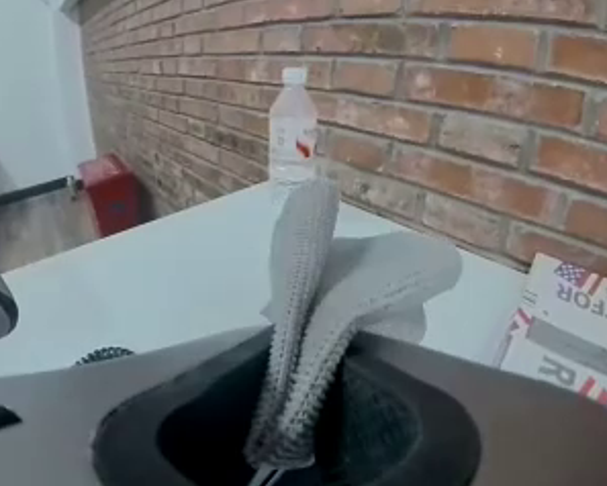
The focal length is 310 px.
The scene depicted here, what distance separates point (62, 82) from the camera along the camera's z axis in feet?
5.868

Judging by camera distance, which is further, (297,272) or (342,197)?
(342,197)

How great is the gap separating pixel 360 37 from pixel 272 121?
0.190 metres

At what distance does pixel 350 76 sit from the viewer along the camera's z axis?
1.414 feet

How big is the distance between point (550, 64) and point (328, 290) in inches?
14.53

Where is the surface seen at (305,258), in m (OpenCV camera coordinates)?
(0.001, 0.006, 0.114)

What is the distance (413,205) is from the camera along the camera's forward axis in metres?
0.454

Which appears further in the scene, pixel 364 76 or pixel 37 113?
pixel 37 113

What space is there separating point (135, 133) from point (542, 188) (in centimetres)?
147.1

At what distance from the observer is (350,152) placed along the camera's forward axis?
0.493 metres

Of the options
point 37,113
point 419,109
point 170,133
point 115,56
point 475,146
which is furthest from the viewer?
point 37,113

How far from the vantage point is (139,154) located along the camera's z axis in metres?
1.284

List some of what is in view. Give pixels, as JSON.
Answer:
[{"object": "clear water bottle", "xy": [295, 125]}, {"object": "grey cloth", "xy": [323, 278]}, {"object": "magazine", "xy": [599, 339]}]

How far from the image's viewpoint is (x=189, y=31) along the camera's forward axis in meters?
0.680

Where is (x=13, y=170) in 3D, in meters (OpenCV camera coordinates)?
(-2.328, -0.458, 1.868)

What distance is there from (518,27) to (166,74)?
974 millimetres

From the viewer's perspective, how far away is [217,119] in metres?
0.726

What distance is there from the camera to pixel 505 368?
0.229 metres
